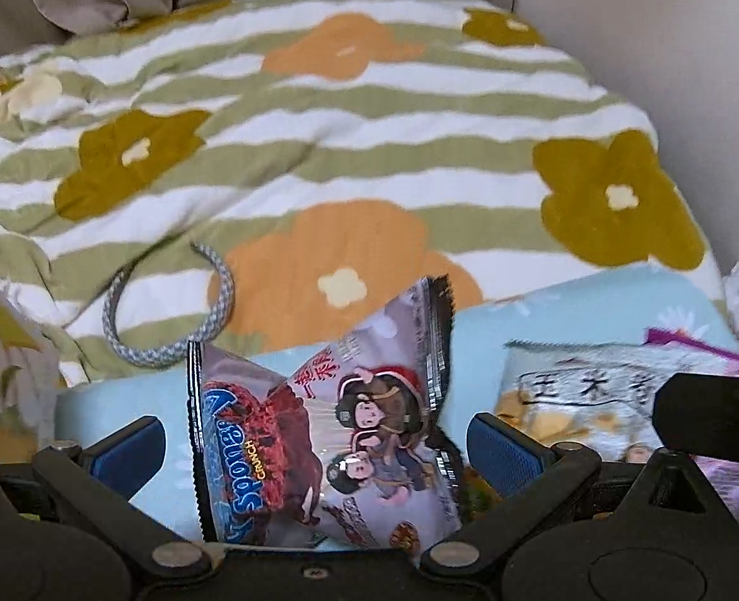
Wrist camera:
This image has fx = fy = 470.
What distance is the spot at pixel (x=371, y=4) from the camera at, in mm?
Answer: 821
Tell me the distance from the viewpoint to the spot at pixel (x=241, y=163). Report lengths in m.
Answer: 0.553
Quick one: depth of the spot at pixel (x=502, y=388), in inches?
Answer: 8.9
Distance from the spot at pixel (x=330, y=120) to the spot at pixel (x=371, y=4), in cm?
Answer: 40.6
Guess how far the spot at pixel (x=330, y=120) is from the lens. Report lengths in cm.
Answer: 62.5
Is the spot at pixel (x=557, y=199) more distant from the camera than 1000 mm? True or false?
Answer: false
